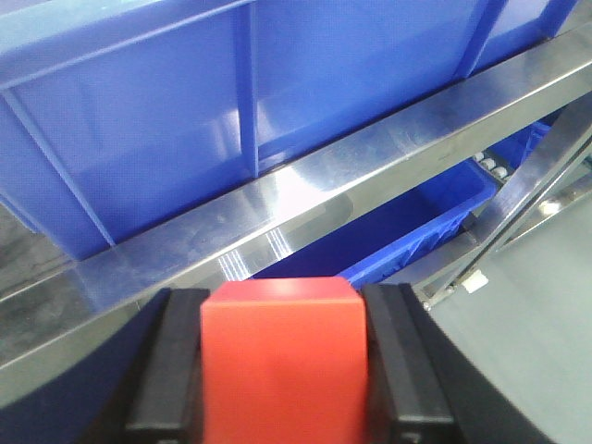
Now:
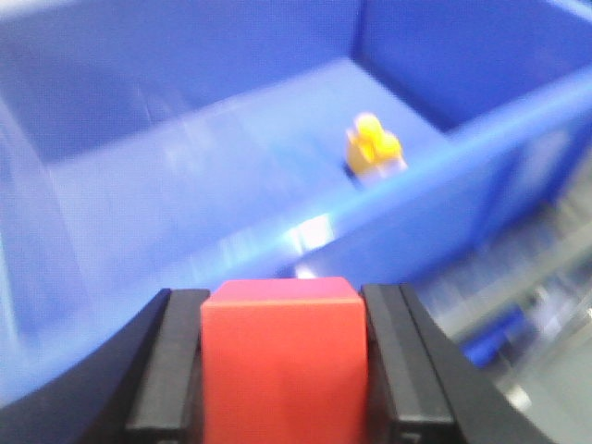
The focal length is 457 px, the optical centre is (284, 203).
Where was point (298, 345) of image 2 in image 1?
moved
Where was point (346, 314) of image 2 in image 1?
moved
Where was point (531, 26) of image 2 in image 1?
out of view
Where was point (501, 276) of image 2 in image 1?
[489, 104]
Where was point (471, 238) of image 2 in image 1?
[460, 61]
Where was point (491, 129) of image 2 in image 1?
out of view
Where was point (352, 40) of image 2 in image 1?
out of view
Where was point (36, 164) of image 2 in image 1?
out of view
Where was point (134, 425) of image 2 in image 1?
on the gripper
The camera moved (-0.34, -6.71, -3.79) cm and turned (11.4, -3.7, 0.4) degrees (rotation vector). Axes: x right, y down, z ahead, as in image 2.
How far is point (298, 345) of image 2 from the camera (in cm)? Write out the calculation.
In image 1: it moved, so can't triangulate
Estimated depth ≈ 9.6 cm
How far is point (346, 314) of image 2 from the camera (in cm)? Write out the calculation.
In image 1: it moved, so can't triangulate
Estimated depth ≈ 9.7 cm
